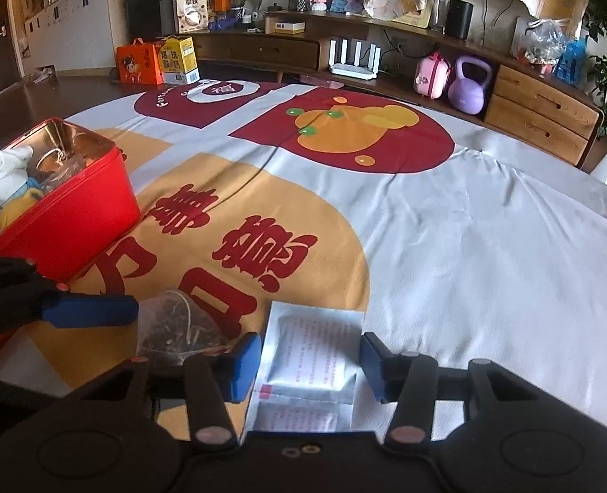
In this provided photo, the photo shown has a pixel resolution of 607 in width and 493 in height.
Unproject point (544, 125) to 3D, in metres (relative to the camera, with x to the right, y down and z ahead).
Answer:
(1.036, -0.543, 1.081)

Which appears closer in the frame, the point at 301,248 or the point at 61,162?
the point at 301,248

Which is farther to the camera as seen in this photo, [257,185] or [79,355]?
[257,185]

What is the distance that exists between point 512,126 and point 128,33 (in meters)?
2.753

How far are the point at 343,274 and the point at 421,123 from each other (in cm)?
27.3

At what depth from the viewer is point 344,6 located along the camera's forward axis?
4.745 feet

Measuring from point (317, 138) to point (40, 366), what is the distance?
0.312 m

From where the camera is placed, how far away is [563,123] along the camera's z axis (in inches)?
40.02

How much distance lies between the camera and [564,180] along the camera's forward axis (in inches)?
12.46

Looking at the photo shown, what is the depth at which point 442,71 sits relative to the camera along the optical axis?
1247mm

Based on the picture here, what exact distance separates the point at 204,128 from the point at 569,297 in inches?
15.40

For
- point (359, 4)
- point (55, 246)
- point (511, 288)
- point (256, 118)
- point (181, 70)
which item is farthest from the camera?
point (181, 70)

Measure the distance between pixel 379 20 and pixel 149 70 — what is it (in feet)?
4.947

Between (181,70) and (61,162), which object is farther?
(181,70)

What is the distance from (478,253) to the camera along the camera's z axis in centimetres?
22.1

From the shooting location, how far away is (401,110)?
403 mm

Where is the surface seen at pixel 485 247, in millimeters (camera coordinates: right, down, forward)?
(139, 0, 225)

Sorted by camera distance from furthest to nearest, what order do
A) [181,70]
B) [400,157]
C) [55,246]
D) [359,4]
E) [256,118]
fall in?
[181,70] > [359,4] > [256,118] > [400,157] > [55,246]

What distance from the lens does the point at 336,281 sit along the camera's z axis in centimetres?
20.0

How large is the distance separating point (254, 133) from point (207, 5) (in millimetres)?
2061

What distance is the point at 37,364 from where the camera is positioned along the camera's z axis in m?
0.141

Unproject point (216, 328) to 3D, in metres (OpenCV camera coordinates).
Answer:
(-0.046, 0.042, 0.166)

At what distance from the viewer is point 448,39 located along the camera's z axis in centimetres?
120.6
